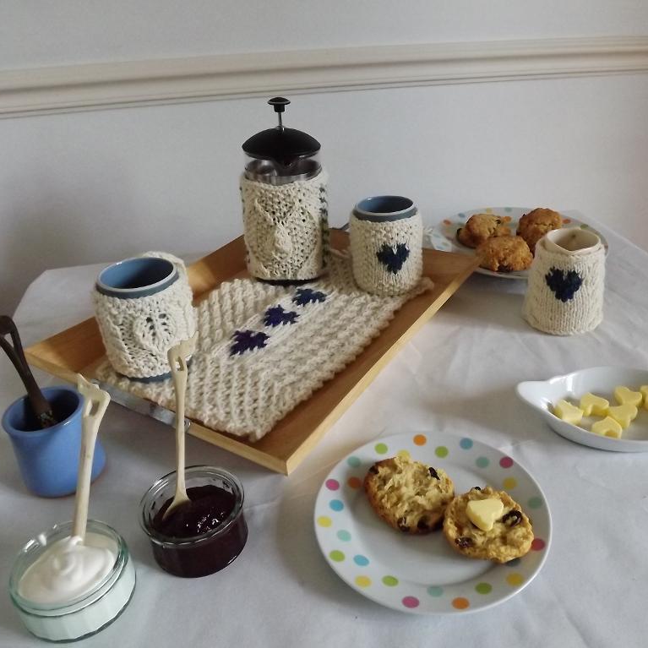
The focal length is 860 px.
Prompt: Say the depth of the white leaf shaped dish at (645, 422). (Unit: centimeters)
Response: 79.7 cm.

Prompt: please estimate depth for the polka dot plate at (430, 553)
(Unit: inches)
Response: 26.6 in.

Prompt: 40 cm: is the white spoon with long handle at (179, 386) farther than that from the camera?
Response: Yes.

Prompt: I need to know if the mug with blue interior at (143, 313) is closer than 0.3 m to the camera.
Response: No.

